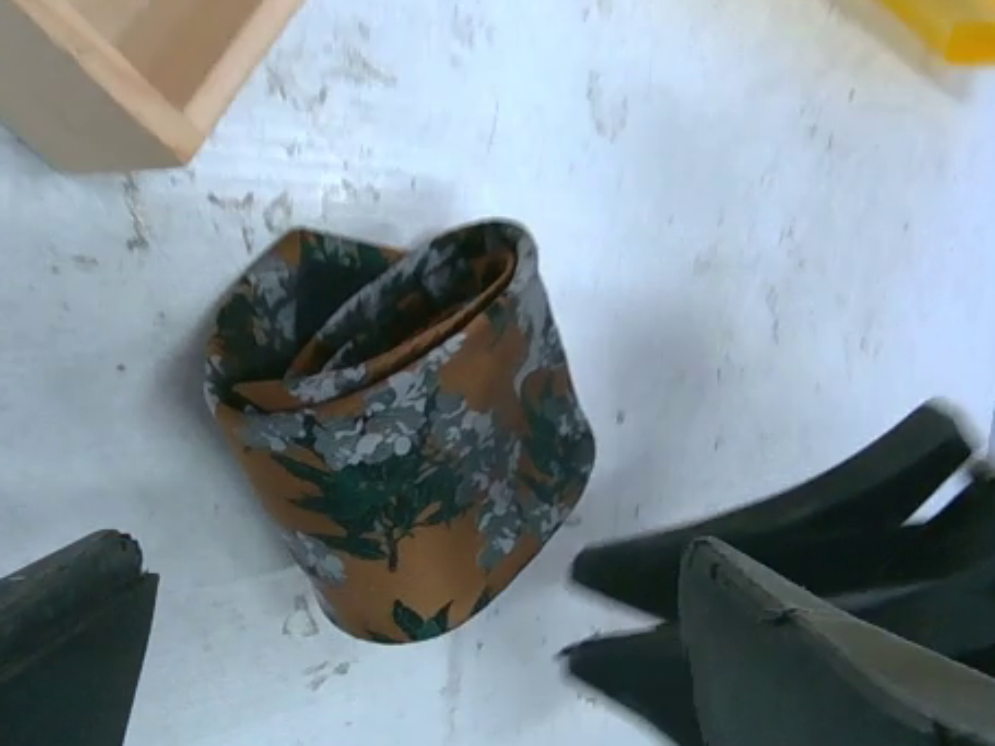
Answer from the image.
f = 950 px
Operator: Where's the wooden box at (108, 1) relative to the claw, left or right?
Robot: left
Operator: What's the forward offset of the brown-rust speckled fabric necktie from the fingertips along the tool axis in inches?
Robot: ~2.2in
Operator: Along the approach direction, how far is the wooden box past the fingertips in inches?
Robot: ~4.6in
